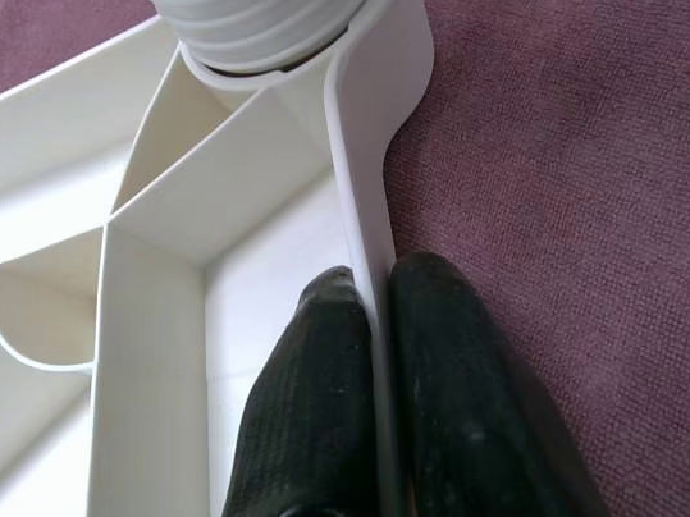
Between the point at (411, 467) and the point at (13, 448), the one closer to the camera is the point at (411, 467).
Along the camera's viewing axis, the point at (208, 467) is 0.125 metres out.
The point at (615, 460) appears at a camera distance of 0.095 metres.
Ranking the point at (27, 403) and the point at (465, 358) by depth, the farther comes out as the point at (27, 403).
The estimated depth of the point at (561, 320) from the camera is 0.106 metres.
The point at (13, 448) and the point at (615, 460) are 0.160 metres apart.
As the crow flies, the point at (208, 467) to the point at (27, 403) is 0.062 metres.
